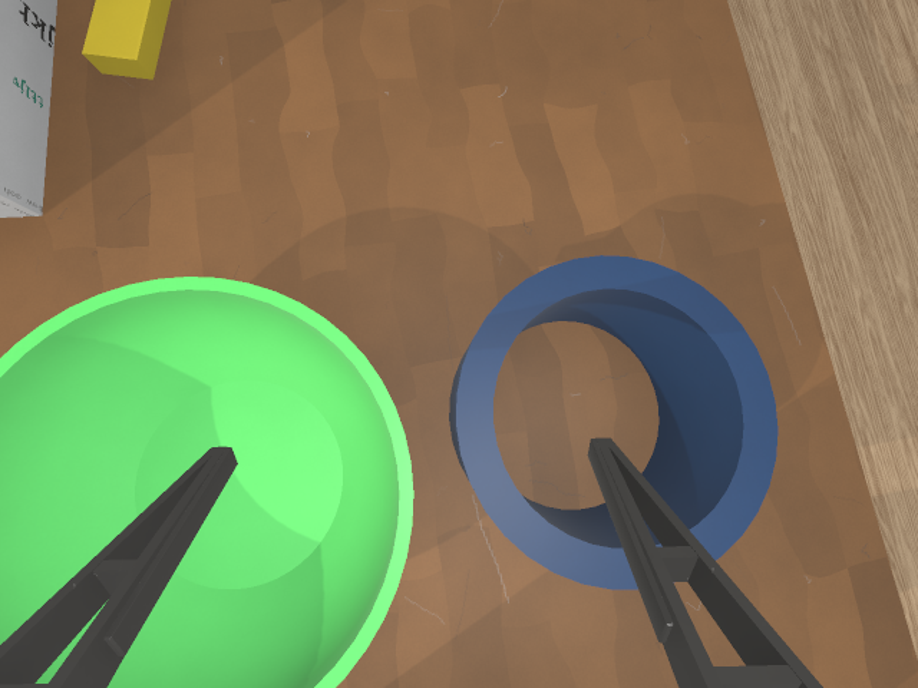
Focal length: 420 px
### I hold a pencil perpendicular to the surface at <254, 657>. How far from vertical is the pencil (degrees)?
54

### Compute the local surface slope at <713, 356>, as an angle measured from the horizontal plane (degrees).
89

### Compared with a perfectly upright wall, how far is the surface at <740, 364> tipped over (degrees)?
90

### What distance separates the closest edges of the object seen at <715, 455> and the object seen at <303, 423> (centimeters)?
1.4

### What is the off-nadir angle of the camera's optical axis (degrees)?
10

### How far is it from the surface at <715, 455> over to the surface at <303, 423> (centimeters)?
14.3

